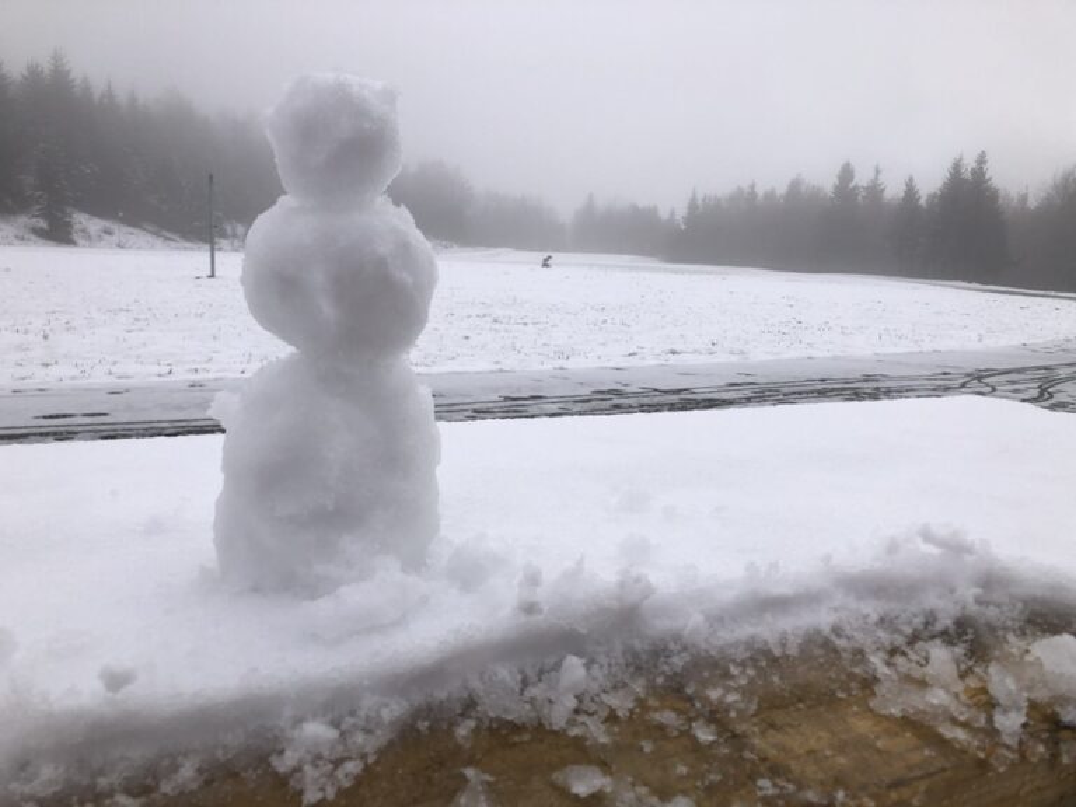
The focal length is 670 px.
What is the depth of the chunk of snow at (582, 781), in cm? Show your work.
Edge pixels: (553, 780), (612, 780)
Physical size ≈ 13.9 cm
Size in pixels = 612 - 553 = 59 px
Distance from the camera = focal length × physical size / size in pixels = 670 × 13.9 / 59 = 157.8 cm
